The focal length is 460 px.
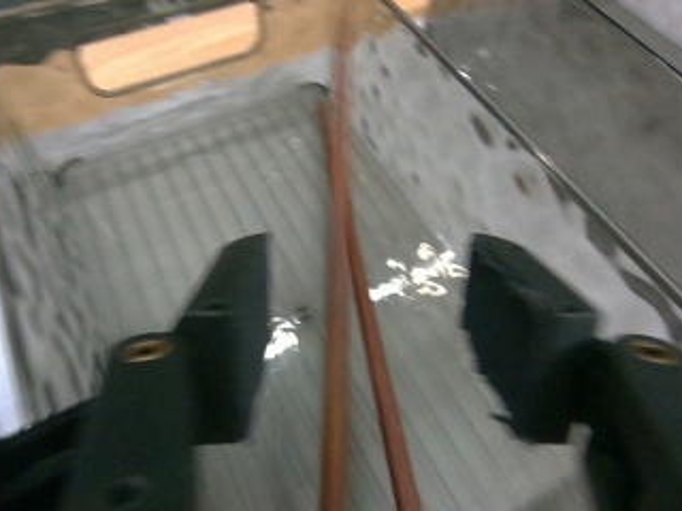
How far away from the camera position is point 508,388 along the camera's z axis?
8.5cm

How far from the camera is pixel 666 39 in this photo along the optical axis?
0.31m

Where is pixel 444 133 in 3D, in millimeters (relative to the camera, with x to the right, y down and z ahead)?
(40, -48, 183)

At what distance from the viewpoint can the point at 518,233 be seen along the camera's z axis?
167 mm

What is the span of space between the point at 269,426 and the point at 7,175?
12.5cm

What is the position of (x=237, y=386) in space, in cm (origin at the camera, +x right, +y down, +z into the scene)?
(-1.8, 2.2, 7.8)

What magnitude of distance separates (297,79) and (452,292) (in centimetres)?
14.7

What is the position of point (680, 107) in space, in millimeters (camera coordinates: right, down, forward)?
(123, -54, 171)

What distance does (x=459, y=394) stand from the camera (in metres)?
0.18

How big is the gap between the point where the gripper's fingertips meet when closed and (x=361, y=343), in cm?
8.0

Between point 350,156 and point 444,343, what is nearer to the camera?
point 444,343

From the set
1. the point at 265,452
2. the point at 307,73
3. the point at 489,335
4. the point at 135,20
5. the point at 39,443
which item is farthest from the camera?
the point at 307,73

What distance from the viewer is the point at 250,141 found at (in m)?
0.24

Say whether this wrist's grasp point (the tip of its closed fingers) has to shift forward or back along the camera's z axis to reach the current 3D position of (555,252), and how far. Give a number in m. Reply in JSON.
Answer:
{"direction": "forward", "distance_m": 0.041}

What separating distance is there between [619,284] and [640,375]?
0.08m

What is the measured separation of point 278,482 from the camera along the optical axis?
162mm

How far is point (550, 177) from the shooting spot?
0.14 m

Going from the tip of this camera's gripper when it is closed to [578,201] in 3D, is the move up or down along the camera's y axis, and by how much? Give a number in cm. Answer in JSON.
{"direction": "up", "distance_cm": 2.4}

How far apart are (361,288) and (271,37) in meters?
0.14

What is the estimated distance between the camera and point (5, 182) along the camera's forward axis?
145 mm

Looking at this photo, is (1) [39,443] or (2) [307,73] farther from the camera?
(2) [307,73]

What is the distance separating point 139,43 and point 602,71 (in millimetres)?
258

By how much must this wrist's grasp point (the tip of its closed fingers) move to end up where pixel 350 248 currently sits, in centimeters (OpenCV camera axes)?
(-0.2, -1.1, 9.1)

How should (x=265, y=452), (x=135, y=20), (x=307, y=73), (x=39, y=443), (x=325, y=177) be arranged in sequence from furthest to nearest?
(x=307, y=73)
(x=325, y=177)
(x=135, y=20)
(x=265, y=452)
(x=39, y=443)

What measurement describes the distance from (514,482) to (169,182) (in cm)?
19.6

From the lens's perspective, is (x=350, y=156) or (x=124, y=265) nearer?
(x=124, y=265)

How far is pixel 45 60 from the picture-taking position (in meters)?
0.18
